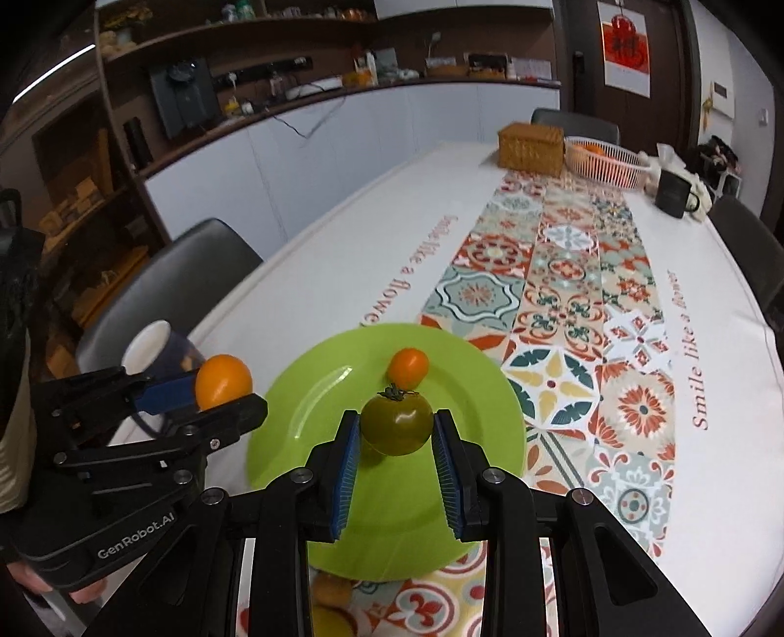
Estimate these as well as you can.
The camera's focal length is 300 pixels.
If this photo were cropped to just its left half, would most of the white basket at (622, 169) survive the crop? no
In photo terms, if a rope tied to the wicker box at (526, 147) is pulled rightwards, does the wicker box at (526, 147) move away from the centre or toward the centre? away from the centre
